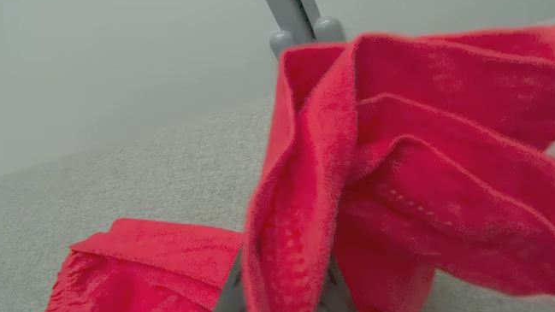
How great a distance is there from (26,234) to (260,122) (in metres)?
0.222

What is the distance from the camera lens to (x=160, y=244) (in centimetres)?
19.7

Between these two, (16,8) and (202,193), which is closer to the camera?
(202,193)

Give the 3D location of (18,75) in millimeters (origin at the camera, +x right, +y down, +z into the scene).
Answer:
(-466, -144, 747)

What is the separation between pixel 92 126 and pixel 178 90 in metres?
0.227

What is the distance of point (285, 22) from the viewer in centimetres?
62.2

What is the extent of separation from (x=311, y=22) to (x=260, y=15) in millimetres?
76

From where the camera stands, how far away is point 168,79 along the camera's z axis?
72.6cm

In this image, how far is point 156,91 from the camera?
29.59 inches

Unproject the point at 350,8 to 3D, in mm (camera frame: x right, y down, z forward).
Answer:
(102, -208, 590)

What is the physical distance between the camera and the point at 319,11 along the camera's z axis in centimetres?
59.9

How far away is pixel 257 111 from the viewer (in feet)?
1.178

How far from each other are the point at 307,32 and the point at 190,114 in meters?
0.278

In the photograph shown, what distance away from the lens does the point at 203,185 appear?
0.994 ft

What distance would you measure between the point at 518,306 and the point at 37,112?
0.873 meters

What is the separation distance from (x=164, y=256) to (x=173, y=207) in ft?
0.364

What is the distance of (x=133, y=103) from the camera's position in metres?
0.778

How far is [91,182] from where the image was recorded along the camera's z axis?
0.373m

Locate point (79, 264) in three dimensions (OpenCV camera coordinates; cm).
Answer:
(-9.3, 5.1, 20.0)
